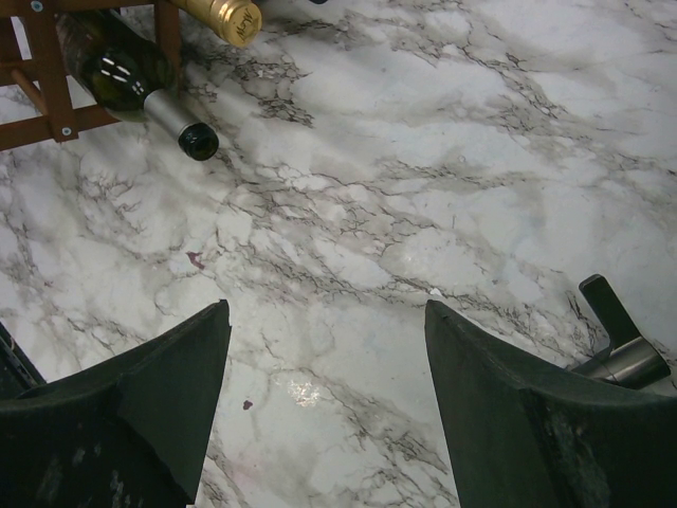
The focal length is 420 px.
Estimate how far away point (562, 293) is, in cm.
29.3
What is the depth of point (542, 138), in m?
0.317
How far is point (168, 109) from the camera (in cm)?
32.9
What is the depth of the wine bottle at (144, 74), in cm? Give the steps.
Physical span: about 7.0 cm
Endpoints: (111, 114), (163, 53)
Apparent span = sqrt((163 - 111)^2 + (114 - 53)^2) = 80 px
Depth = focal length * physical span / apparent span = 420 * 7.0 / 80 = 36.8 cm
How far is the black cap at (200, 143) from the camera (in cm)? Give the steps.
Physical span: about 2.8 cm
Endpoints: (185, 128), (212, 155)
Apparent span = sqrt((212 - 185)^2 + (155 - 128)^2) = 38 px
Depth = focal length * physical span / apparent span = 420 * 2.8 / 38 = 30.9 cm
